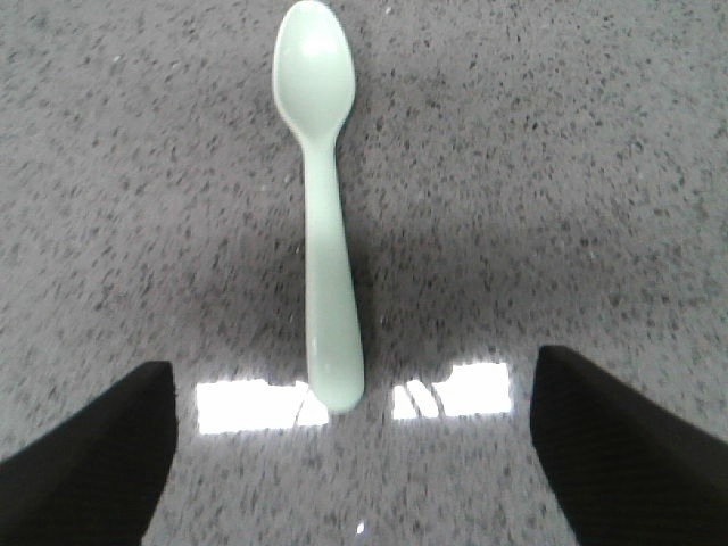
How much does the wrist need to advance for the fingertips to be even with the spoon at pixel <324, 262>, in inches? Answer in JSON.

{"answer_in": 3.9}

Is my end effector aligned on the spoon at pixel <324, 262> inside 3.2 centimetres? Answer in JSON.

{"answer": true}

